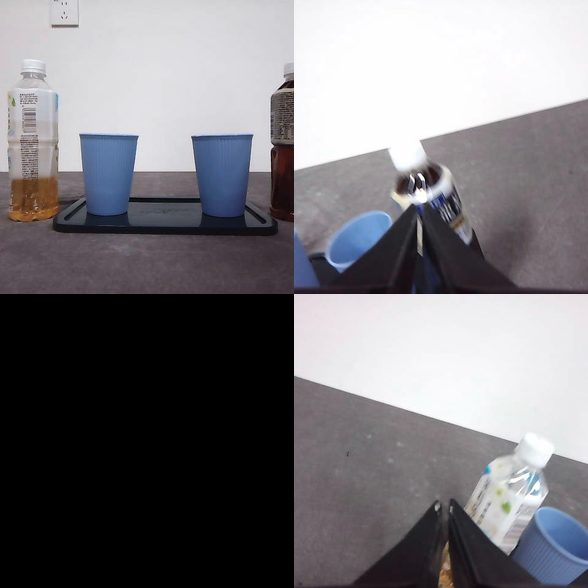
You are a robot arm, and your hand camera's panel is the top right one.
How far ahead of the fingertips, along the gripper's axis, is the dark tea bottle seen at (428,190)? (Unit: cm) No need to be exact. Format: JSON
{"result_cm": 11}
